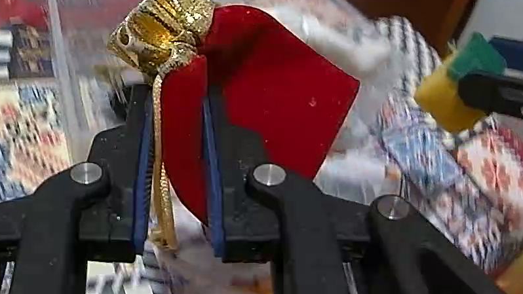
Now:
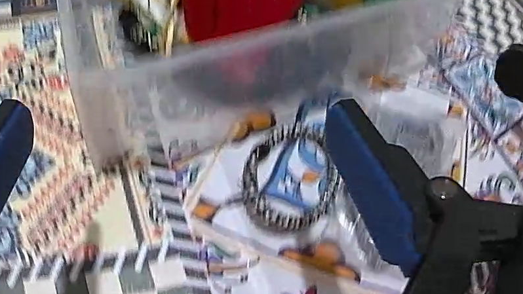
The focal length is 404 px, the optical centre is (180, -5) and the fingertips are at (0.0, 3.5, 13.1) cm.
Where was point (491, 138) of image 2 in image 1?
[423, 197]
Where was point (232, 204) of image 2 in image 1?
[193, 243]
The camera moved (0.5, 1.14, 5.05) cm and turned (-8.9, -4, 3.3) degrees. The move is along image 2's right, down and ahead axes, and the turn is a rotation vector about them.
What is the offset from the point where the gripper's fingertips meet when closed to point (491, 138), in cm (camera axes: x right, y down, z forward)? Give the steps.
Same point in image 1: (423, 197)
Lens distortion: too large to triangulate
Estimated depth ≈ 19.8 cm
Right of the camera ≈ 20.8 cm
Down from the camera ≈ 9.6 cm
Offset = (right, down, depth) - fingertips = (20.8, 9.6, 19.8) - (0.0, 3.5, 13.1) = (20.8, 6.1, 6.7) cm
Is that point where the fingertips would close? no
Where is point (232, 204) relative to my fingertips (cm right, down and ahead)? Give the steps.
Same point in image 1: (193, 243)
Lens distortion: too large to triangulate
Estimated depth ≈ 17.8 cm
Right of the camera ≈ 2.5 cm
Down from the camera ≈ 10.2 cm
Offset = (right, down, depth) - fingertips = (2.5, 10.2, 17.8) - (0.0, 3.5, 13.1) = (2.5, 6.7, 4.7) cm
Is that point where the fingertips would close? no
